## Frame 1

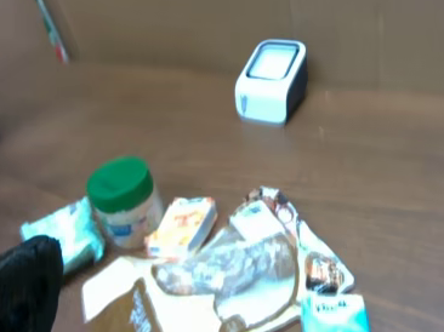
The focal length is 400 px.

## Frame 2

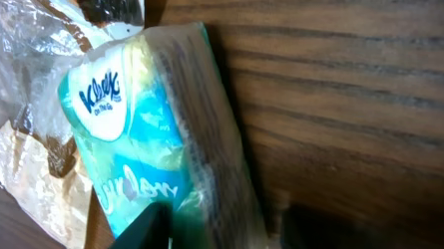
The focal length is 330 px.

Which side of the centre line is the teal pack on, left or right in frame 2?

left

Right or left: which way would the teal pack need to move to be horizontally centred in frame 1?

left

